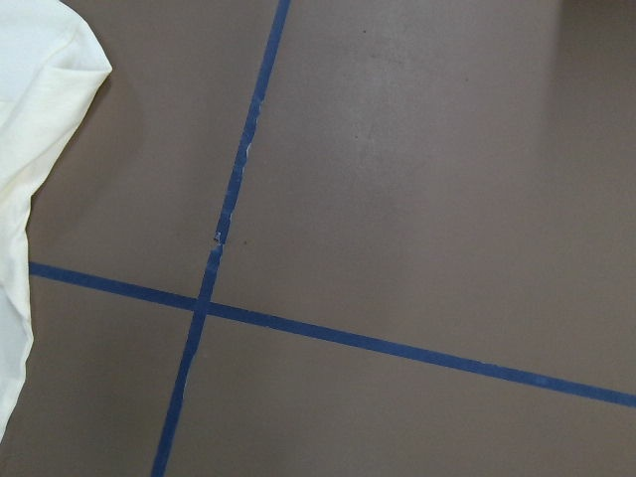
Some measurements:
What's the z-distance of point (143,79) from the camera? 389 millimeters
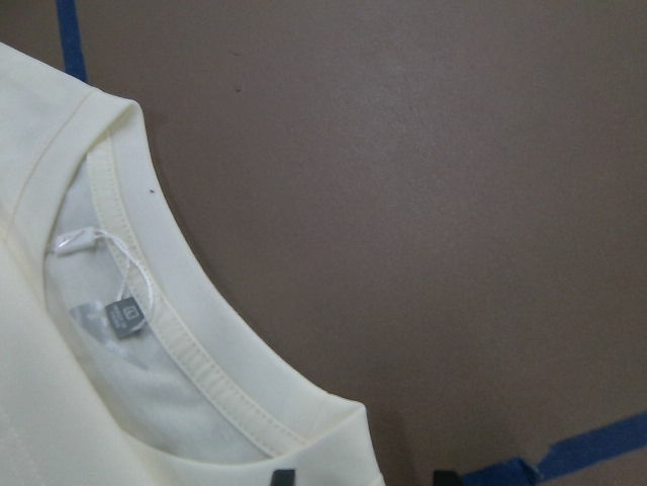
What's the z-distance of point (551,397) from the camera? 166 millimeters
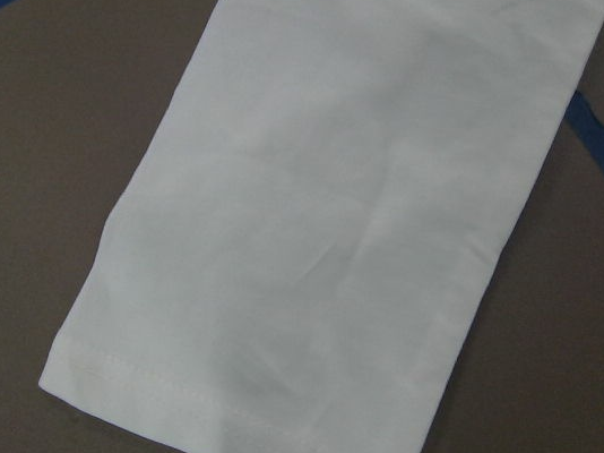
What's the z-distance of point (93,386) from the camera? 171 millimeters
